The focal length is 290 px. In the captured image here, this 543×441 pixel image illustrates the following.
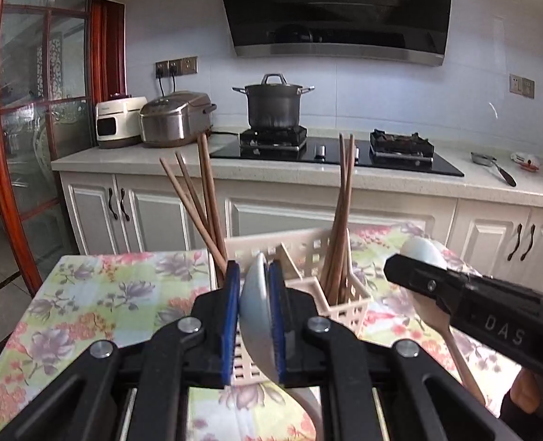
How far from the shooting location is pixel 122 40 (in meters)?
1.253

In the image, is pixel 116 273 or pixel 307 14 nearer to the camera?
pixel 116 273

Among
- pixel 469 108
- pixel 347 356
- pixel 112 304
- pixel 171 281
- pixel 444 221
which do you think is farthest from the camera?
pixel 469 108

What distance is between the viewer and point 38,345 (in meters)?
0.281

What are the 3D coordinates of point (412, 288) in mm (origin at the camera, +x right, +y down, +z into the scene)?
(83, 41, 151)

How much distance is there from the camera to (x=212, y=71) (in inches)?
49.35

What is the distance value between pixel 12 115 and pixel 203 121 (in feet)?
3.027

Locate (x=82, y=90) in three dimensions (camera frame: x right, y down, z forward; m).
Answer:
(-1.049, -0.709, 1.231)

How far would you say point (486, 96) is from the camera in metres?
0.978

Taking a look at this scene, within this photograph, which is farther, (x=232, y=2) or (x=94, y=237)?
(x=94, y=237)

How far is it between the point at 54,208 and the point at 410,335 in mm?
1591

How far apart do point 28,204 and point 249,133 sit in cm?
111.8

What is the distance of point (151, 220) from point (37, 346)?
732 millimetres

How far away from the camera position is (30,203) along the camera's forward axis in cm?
103.5

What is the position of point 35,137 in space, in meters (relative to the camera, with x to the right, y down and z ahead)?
(-1.134, -0.377, 0.999)

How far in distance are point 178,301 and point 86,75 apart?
1515 mm

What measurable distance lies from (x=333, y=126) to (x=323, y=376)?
129.1 cm

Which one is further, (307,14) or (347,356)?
(307,14)

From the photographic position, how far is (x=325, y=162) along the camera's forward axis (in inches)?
31.74

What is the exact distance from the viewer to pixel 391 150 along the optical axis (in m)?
0.894

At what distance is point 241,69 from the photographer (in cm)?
122.2

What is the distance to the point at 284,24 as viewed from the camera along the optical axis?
95.8 centimetres

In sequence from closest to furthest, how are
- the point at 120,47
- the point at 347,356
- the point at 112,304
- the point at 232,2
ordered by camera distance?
the point at 347,356 < the point at 112,304 < the point at 232,2 < the point at 120,47
